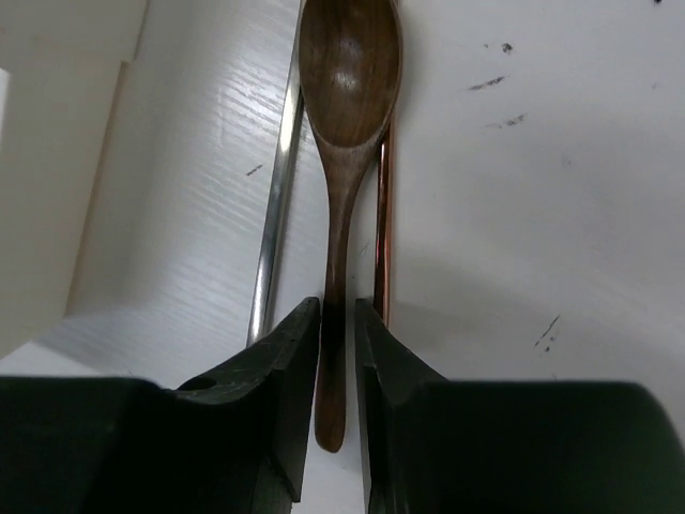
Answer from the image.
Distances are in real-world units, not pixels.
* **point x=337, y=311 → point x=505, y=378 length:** 6.5 centimetres.
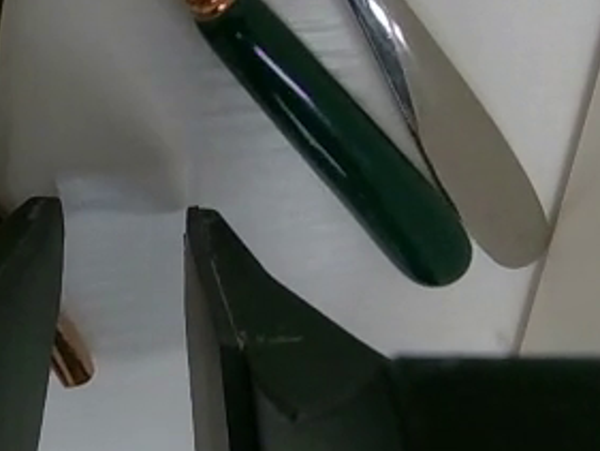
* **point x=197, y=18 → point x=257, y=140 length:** 3.1 centimetres.
